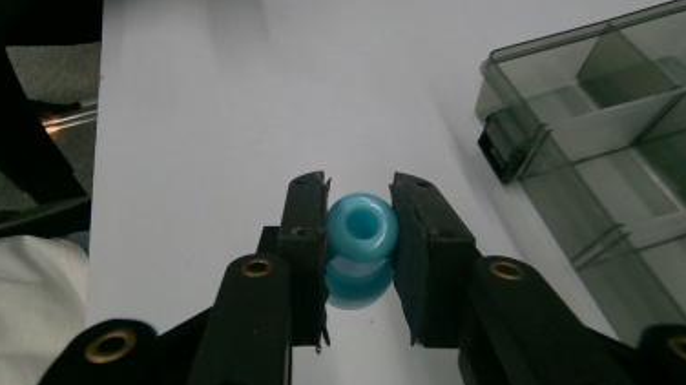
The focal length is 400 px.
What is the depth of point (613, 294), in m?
0.152
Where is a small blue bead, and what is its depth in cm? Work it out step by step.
Pixel: (363, 228)
Endpoints: (363, 194), (363, 261)
Span in pixels = 261 - 194 = 67 px
True span ~ 1.5 cm
Distance = focal length * true span / span in pixels = 400 * 1.5 / 67 = 9.0 cm
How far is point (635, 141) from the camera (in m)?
0.195
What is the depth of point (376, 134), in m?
0.225
